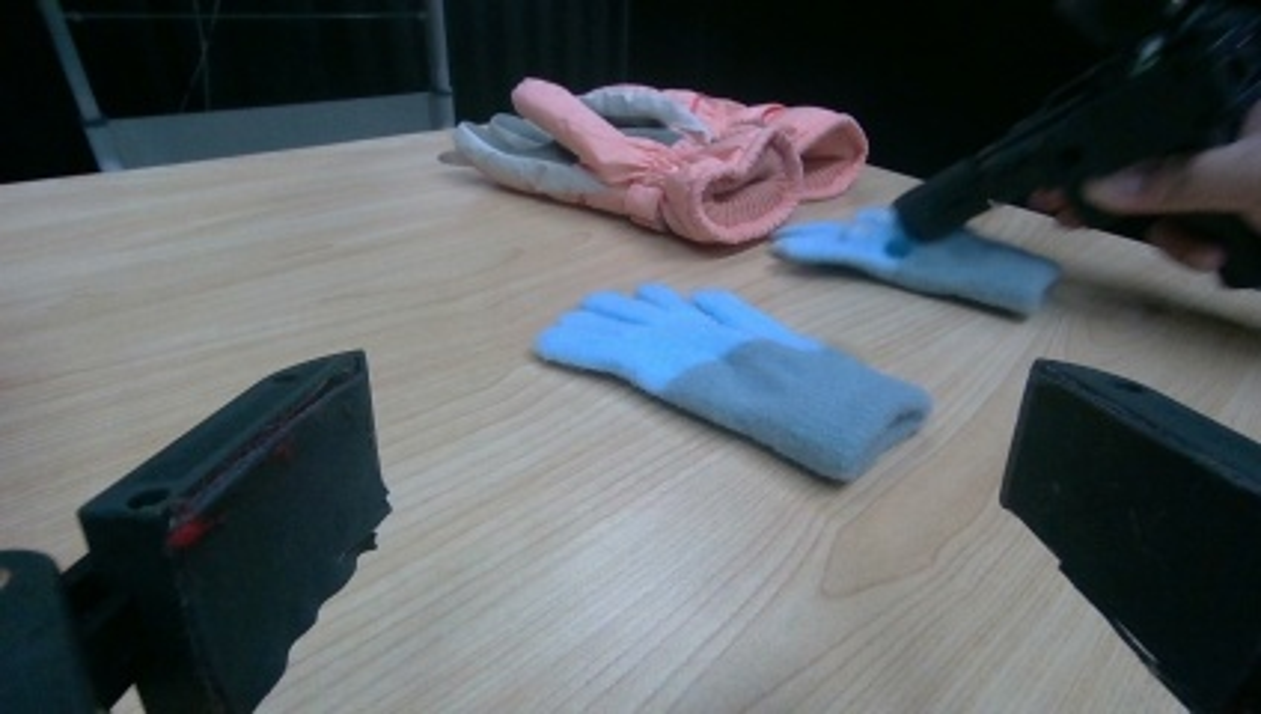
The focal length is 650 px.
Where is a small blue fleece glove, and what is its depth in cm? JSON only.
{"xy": [697, 349], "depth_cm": 22.9}
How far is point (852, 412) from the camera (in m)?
0.195
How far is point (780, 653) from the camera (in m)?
0.143
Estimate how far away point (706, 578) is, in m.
0.159
